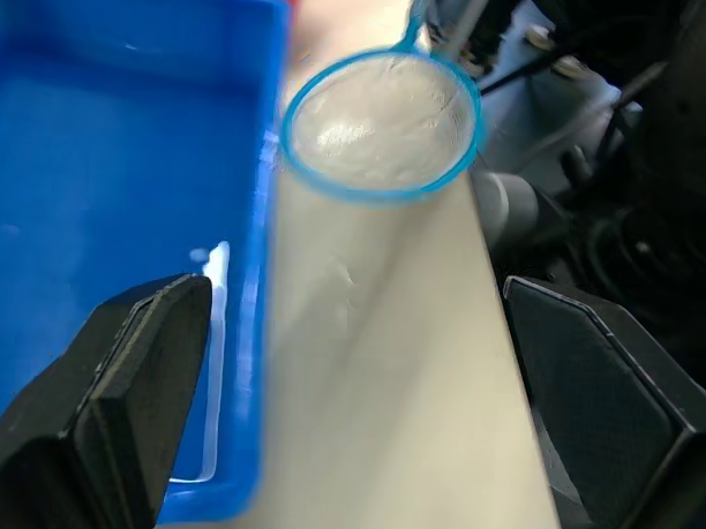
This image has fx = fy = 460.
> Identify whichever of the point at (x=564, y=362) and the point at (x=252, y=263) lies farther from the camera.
The point at (x=252, y=263) sits farther back.
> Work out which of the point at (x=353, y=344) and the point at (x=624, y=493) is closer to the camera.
The point at (x=624, y=493) sits closer.
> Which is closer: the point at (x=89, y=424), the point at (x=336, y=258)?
The point at (x=89, y=424) is closer to the camera.
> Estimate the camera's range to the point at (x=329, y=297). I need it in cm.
It's roughly 24.8 cm from the lens.
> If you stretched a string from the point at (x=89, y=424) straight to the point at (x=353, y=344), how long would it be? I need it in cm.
It comes to 18.8 cm.
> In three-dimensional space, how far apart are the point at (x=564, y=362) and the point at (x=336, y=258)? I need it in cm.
Straight line: 19.3 cm.
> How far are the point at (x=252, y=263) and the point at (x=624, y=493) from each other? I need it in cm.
Somewhere around 14.2 cm.
